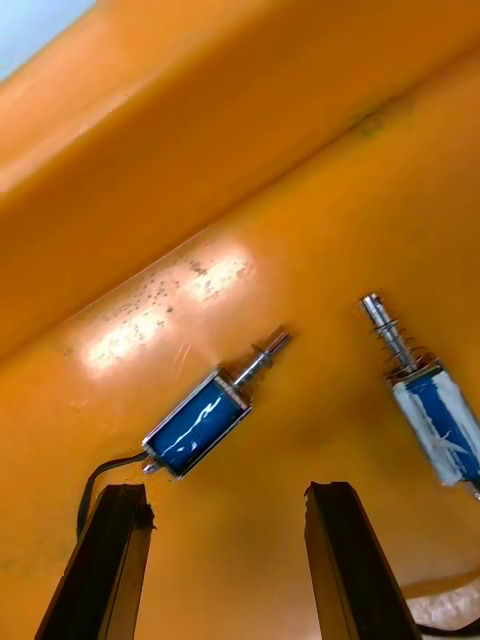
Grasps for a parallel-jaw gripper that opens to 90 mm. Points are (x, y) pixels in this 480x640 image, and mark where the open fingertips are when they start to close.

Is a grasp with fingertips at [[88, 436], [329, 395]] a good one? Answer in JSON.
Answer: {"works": true}

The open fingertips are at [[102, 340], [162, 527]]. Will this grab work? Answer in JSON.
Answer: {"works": false, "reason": "slips"}

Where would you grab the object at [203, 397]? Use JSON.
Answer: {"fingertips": [[158, 373], [247, 463]]}

